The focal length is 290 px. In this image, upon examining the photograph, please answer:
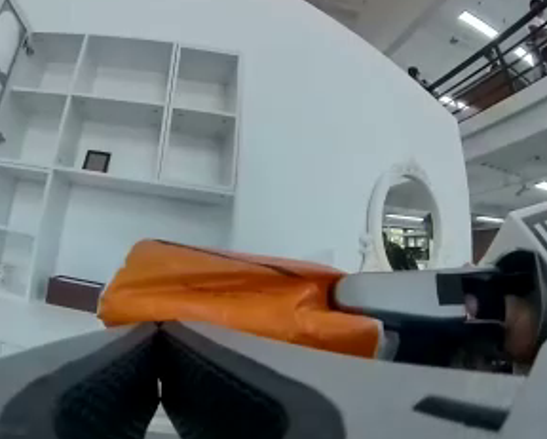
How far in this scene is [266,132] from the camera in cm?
143.2

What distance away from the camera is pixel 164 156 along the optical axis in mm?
985

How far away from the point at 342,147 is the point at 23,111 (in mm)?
1635

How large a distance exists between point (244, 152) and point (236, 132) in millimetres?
275

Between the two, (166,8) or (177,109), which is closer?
(177,109)

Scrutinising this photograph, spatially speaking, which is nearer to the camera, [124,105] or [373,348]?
[373,348]

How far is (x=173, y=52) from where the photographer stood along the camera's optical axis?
3.399 ft

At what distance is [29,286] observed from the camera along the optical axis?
74.7 cm

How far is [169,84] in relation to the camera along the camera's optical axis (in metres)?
1.017

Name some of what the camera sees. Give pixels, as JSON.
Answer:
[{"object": "pack", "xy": [236, 287]}]

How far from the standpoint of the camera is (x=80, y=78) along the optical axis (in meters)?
0.923

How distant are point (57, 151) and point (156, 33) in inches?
35.57

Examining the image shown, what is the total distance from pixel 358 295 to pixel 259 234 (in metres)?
1.190

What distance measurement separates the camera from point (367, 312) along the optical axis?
0.568 feet

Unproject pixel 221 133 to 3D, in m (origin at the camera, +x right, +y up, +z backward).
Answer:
(-0.220, 0.385, -1.255)

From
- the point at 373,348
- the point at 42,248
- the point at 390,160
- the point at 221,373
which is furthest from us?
the point at 390,160

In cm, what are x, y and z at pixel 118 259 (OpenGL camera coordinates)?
(-63.9, -18.9, -109.9)

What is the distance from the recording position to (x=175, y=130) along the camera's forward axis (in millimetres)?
1202
